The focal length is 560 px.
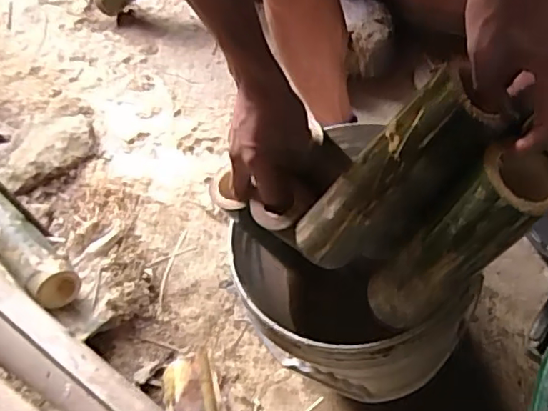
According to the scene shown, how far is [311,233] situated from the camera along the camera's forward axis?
0.528 m

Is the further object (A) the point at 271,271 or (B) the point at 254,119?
(A) the point at 271,271

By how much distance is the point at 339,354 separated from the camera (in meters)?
0.595

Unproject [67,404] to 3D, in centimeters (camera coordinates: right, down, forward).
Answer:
(-18.2, 18.3, 56.5)

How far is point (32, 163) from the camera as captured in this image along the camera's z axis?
1212mm

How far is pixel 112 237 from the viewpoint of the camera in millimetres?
1085

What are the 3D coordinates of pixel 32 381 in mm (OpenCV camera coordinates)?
(-218, 165, 585)

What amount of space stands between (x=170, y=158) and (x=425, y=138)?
0.900 metres

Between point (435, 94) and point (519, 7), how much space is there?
7.8cm

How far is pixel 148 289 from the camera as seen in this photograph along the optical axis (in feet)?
3.436

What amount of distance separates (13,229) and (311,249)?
0.665 meters

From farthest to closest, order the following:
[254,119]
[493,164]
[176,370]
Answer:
[176,370] > [254,119] > [493,164]

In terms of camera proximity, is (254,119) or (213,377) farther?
(213,377)

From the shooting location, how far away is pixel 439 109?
1.240 feet

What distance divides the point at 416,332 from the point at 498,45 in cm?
31.8

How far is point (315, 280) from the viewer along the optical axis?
2.907 feet

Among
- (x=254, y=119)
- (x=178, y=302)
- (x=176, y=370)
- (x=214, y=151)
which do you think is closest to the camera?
(x=254, y=119)

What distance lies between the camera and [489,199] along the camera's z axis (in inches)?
14.31

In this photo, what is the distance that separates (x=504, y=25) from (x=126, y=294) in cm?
83.1

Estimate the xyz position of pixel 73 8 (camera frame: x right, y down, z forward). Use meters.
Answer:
(-0.487, -0.501, 1.588)

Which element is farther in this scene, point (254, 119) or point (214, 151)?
point (214, 151)

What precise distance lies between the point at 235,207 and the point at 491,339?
518 mm

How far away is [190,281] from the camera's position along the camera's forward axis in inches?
41.23
